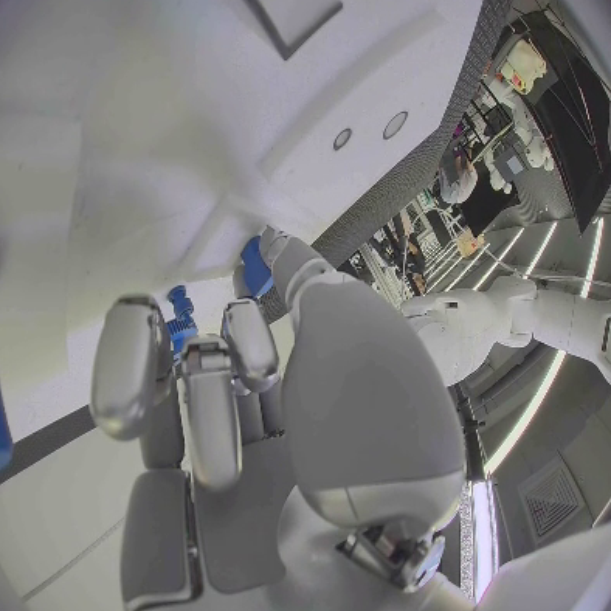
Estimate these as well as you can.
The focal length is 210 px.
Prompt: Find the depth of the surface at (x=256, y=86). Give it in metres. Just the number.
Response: 0.056

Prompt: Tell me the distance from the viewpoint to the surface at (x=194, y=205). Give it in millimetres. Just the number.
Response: 82

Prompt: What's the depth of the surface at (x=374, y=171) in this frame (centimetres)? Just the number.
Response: 17.9

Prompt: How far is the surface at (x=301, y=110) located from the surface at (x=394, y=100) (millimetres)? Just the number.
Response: 63

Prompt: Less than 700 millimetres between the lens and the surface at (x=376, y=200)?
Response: yes

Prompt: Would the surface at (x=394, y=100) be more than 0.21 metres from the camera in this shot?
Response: no

